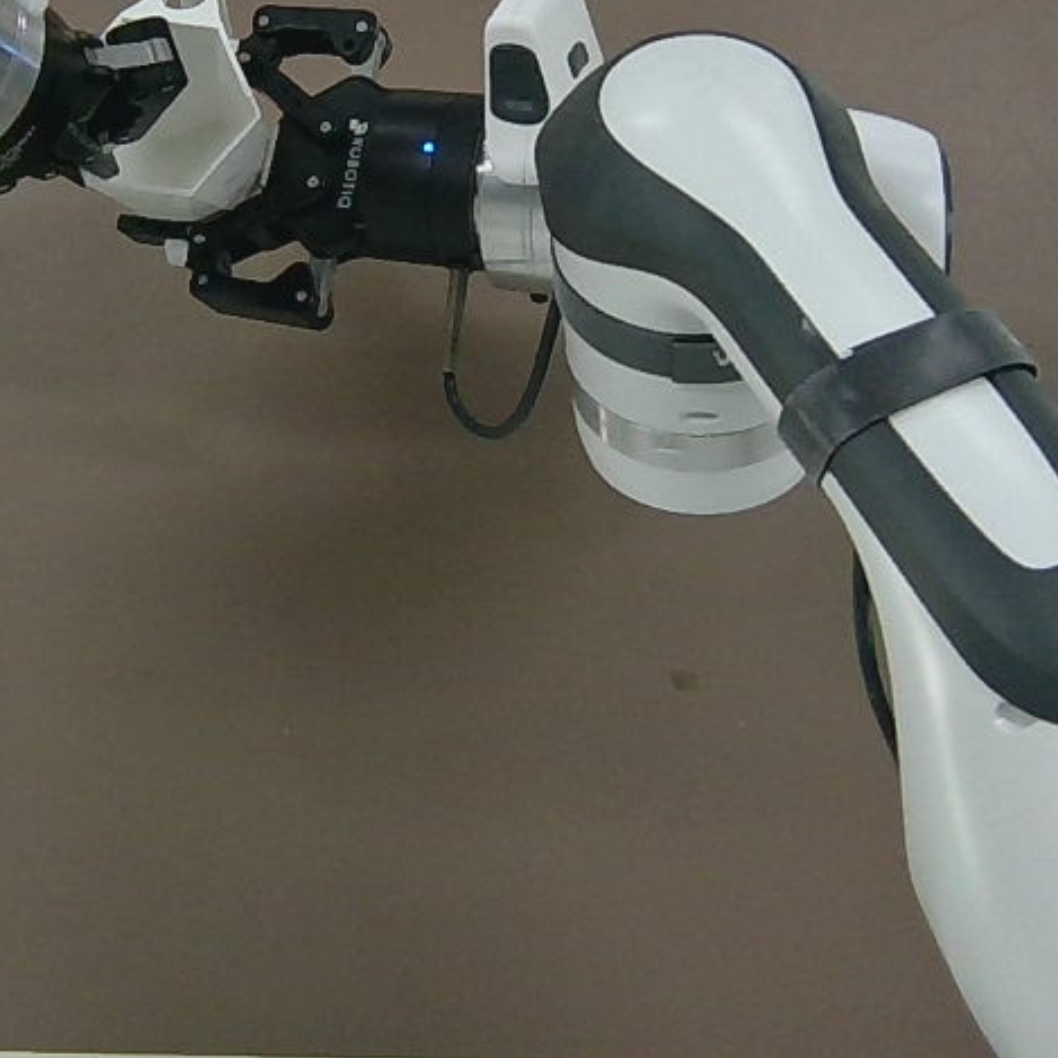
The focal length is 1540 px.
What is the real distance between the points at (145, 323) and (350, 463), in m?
0.138
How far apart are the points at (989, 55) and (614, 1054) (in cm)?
58.7
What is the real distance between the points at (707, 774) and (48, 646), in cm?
36.7
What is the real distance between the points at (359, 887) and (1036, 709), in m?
0.526
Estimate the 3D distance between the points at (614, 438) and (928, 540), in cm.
16.9
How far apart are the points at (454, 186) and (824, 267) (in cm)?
21.5
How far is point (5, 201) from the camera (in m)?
0.857
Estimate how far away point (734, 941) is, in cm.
82.0
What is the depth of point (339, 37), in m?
0.680
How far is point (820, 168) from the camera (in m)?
0.458
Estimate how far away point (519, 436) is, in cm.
84.5
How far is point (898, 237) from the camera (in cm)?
44.3
